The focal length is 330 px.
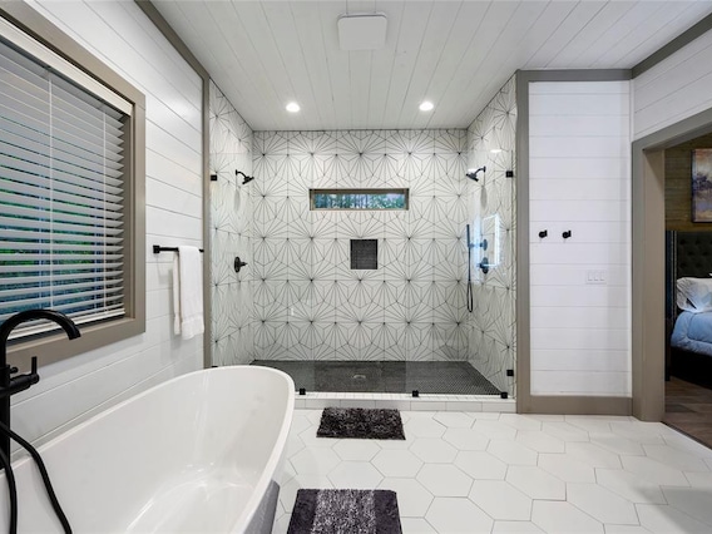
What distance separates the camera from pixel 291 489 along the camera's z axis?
168 cm

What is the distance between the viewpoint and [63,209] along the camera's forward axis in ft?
4.23

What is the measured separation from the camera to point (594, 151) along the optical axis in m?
2.58

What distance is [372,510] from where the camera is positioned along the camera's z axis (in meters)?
1.54

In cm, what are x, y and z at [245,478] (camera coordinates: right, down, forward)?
(-56, 105, 161)

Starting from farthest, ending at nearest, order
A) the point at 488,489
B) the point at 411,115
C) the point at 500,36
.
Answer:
the point at 411,115 > the point at 500,36 > the point at 488,489

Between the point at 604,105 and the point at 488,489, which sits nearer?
the point at 488,489

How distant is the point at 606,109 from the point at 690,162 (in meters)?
2.43

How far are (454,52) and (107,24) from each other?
6.61ft

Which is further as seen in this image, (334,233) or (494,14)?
(334,233)

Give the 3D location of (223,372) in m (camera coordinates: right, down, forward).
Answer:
(-0.77, 0.61, 1.87)

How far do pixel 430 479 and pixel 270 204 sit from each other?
2909 mm

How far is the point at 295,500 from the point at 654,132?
10.8 ft

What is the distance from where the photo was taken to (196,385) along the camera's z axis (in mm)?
1756

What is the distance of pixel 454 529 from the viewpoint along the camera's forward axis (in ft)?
4.75

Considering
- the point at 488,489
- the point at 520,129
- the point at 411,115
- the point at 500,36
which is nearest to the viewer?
the point at 488,489

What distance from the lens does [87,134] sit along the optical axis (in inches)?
55.3

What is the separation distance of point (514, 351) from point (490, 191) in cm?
142

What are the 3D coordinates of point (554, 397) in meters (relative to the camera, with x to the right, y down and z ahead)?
(1.53, 1.01, 2.57)

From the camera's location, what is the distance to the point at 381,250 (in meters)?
3.60

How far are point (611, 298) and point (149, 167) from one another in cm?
331

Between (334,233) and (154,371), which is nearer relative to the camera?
(154,371)

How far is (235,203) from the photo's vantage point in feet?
10.1
